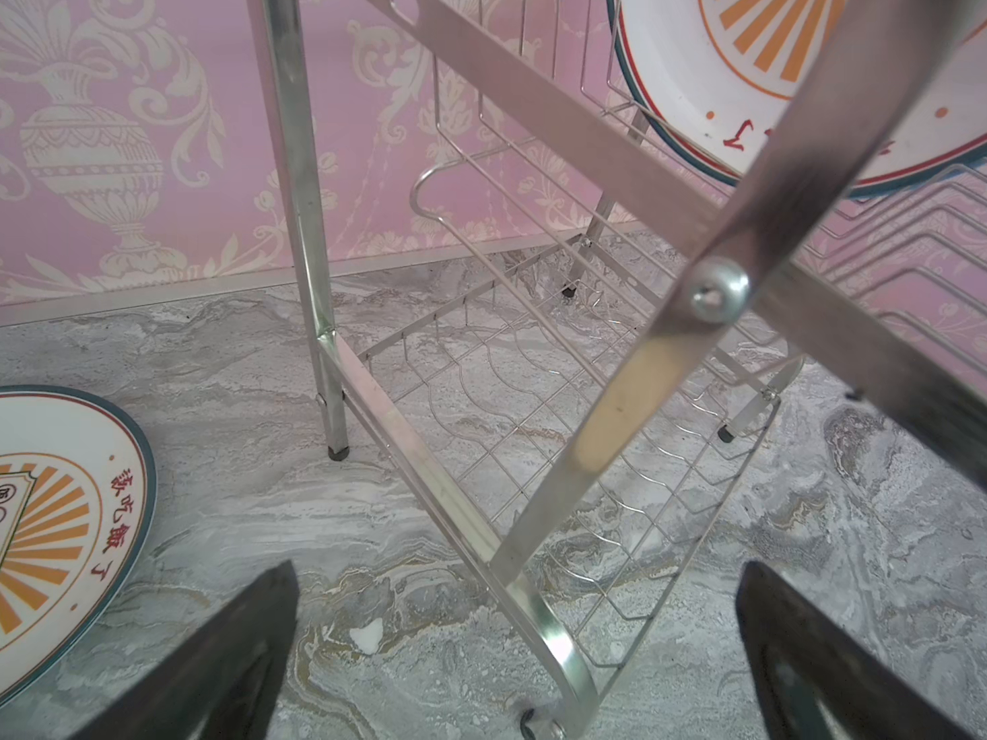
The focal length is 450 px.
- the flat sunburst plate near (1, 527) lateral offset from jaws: 0.326 m to the left.
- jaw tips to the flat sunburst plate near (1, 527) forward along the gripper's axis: 0.140 m.
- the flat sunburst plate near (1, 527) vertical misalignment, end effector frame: 0.146 m down.
